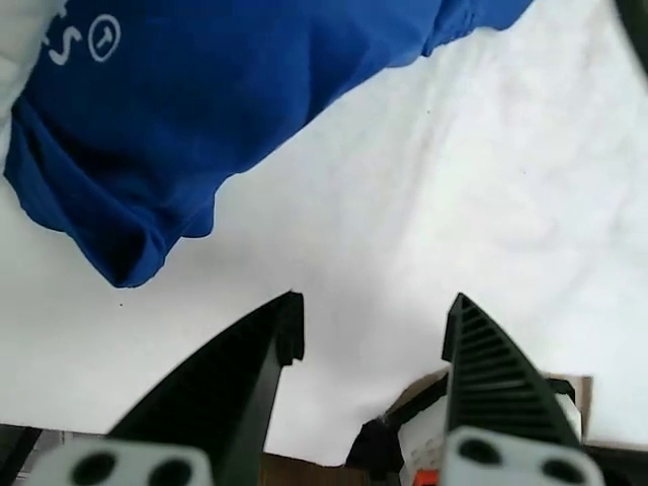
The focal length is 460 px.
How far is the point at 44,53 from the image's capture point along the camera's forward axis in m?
0.131

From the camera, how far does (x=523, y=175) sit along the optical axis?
197 mm

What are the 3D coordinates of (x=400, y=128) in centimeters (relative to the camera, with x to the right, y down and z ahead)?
(3.0, -4.6, 18.4)

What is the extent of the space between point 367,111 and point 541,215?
0.308 feet

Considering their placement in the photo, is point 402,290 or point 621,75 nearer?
point 621,75

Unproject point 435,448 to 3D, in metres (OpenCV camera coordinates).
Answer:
(0.063, 0.116, 0.259)

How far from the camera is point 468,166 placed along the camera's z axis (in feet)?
0.635

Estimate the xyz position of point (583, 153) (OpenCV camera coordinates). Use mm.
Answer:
(109, -38, 193)

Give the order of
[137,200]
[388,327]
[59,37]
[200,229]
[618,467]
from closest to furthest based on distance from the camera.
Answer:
1. [59,37]
2. [137,200]
3. [200,229]
4. [388,327]
5. [618,467]

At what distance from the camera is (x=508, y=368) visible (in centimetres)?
9.7

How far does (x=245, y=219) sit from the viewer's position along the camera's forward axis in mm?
200

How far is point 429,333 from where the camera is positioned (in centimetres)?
23.7

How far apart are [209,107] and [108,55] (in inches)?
1.15

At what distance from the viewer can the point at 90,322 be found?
0.731 ft

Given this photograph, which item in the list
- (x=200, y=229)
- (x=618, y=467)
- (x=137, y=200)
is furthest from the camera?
(x=618, y=467)

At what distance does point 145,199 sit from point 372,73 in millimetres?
84

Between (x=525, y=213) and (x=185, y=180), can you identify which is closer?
(x=185, y=180)

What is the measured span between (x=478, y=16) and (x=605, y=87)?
0.219 ft

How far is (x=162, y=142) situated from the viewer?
0.456 ft

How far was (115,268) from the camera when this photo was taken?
14.9 centimetres

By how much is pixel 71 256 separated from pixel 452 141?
0.173 meters

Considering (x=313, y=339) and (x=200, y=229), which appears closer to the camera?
(x=200, y=229)

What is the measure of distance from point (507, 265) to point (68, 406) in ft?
0.790
